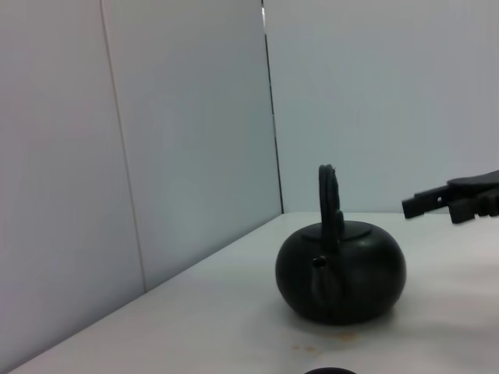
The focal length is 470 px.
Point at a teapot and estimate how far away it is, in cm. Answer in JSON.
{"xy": [341, 272], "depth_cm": 43.9}
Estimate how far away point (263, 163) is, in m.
0.916
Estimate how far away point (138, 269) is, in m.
0.639
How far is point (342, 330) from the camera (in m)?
0.465
